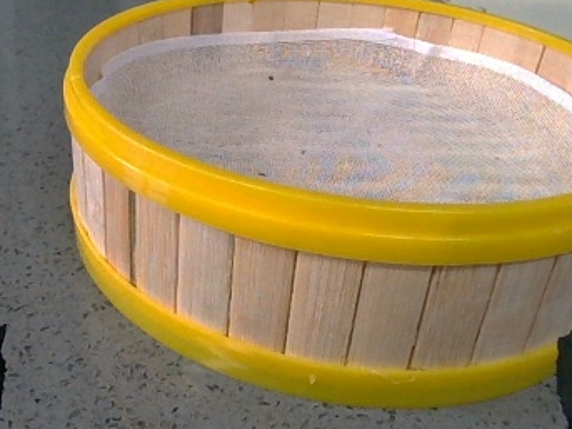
Query: Which way to the basket near column 366, row 292 from the tool tip, left or right?
A) right B) left
Result: A
